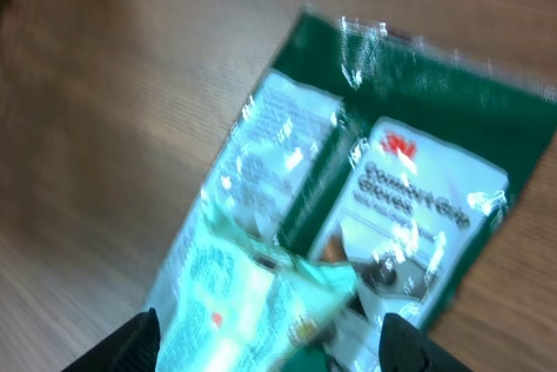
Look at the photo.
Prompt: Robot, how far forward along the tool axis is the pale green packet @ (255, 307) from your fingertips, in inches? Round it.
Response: 2 inches

